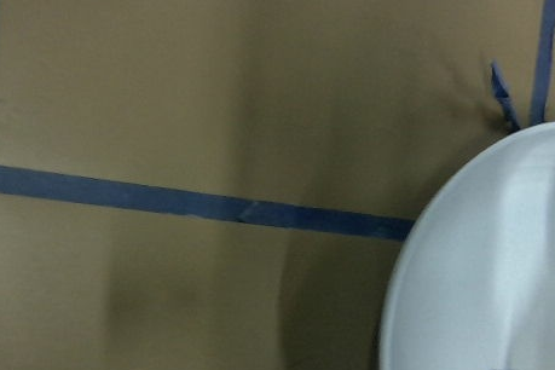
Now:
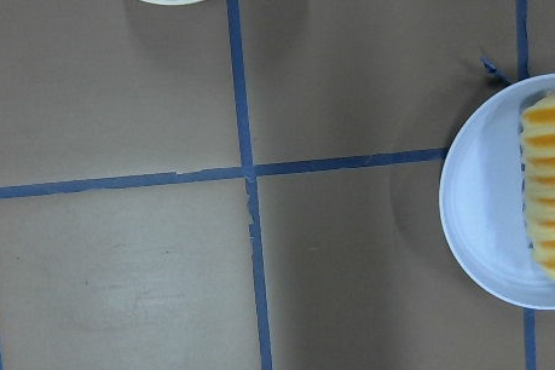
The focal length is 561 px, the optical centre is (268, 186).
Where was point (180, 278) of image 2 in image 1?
out of view
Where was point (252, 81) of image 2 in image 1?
out of view
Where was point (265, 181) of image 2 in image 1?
[4, 209]
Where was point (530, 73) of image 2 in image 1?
[546, 120]
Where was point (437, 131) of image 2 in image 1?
[387, 182]
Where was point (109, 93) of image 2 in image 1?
out of view
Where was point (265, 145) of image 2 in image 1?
[25, 124]
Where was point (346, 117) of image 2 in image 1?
[223, 110]
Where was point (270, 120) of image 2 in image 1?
[51, 68]
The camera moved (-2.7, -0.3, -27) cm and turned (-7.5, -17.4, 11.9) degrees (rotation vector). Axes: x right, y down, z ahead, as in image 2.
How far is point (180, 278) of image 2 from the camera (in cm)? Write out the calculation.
Same point in image 1: out of view, so can't triangulate
Depth by eye ≈ 49.9 cm
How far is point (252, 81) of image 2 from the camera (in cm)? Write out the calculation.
Same point in image 1: out of view, so can't triangulate
Depth by eye ≈ 48.1 cm
